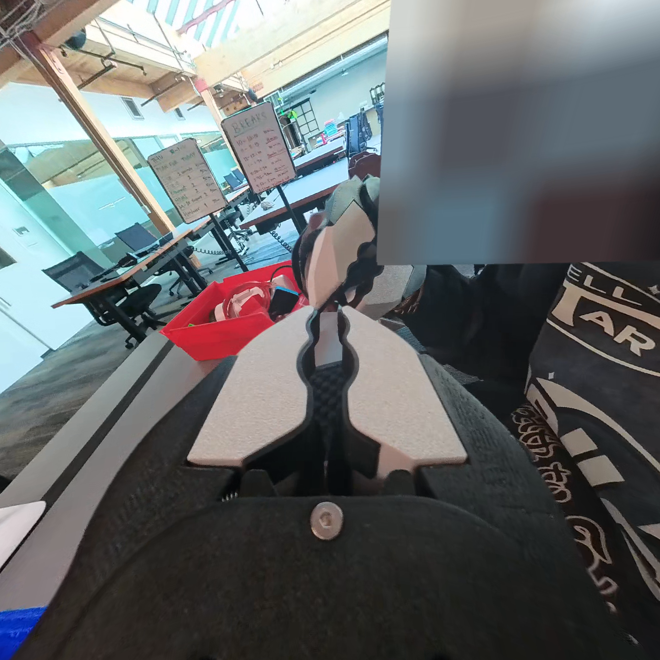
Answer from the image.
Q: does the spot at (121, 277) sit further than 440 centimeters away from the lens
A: no
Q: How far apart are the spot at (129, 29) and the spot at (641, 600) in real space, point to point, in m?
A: 7.184
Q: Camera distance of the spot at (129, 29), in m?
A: 4.306
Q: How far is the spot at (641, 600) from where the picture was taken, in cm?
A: 17.2
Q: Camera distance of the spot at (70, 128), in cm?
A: 461.3
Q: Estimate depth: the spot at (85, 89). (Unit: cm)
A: 481.9
